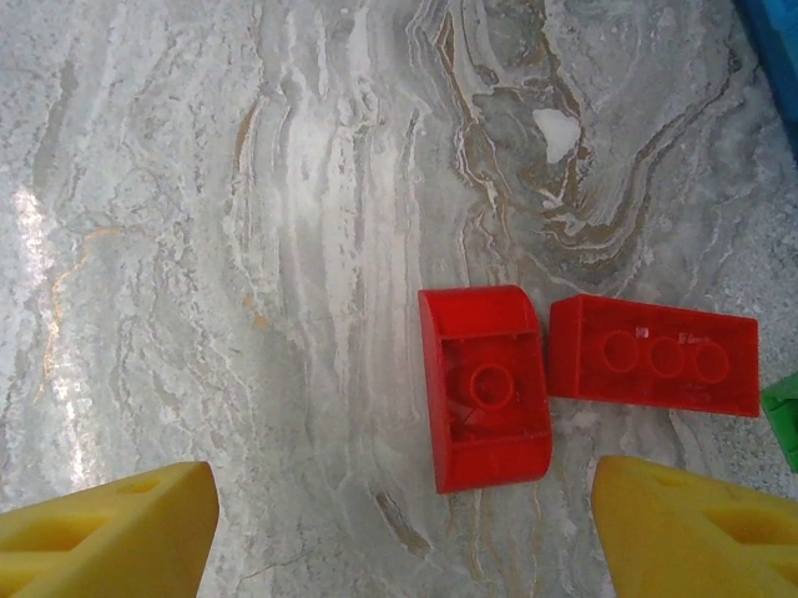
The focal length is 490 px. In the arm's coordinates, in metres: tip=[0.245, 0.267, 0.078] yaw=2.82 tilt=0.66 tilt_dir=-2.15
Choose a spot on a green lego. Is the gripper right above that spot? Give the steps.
Green lego: at (779, 398)
Spot straight below the gripper: (366, 450)
Gap right in the picture ~ 0.147 m
Gap up in the picture ~ 0.013 m
Picture right, in the arm's axes = (cos(yaw), sin(yaw)) = (cos(2.82), sin(2.82)) = (-0.949, 0.316)
Picture up, in the arm's axes = (-sin(yaw), cos(yaw)) = (-0.316, -0.949)
Move = gap right * picture right + gap up * picture up = 0.147 * (-0.949, 0.316) + 0.013 * (-0.316, -0.949) = (-0.144, 0.034) m
Goal = tip + move = (0.245, 0.267) + (-0.144, 0.034) = (0.101, 0.301) m
Distance to move = sqrt((-0.144)**2 + 0.034**2) = 0.148 m
Lined up (within 0.02 m)? 0.148 >= 0.02, so no
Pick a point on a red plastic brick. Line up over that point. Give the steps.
Red plastic brick: at (480, 333)
Spot straight below the gripper: (366, 450)
Gap right in the picture ~ 0.031 m
Gap up in the picture ~ 0.034 m
Picture right, in the arm's axes = (cos(yaw), sin(yaw)) = (cos(2.82), sin(2.82)) = (-0.949, 0.316)
Picture up, in the arm's axes = (-sin(yaw), cos(yaw)) = (-0.316, -0.949)
Move = gap right * picture right + gap up * picture up = 0.031 * (-0.949, 0.316) + 0.034 * (-0.316, -0.949) = (-0.040, -0.022) m
Goal = tip + move = (0.245, 0.267) + (-0.040, -0.022) = (0.205, 0.245) m
Distance to move = sqrt((-0.040)**2 + (-0.022)**2) = 0.046 m
Lined up already (within 0.02 m)? 0.046 >= 0.02, so no
